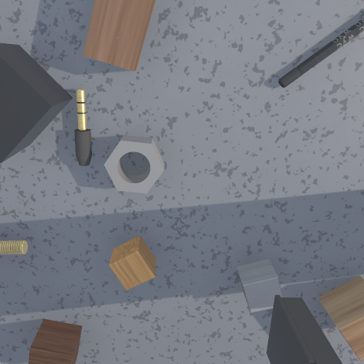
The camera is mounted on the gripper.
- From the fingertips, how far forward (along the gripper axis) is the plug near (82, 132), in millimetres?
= 176
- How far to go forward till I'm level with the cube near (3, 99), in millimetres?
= 138
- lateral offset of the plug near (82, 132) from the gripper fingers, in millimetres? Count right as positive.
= -37
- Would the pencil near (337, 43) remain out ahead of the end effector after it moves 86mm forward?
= yes
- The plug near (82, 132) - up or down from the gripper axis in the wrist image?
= up
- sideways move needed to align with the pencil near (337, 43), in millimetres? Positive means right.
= +137
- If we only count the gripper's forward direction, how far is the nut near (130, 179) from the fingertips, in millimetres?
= 173
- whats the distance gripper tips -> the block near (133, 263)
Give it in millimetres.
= 178
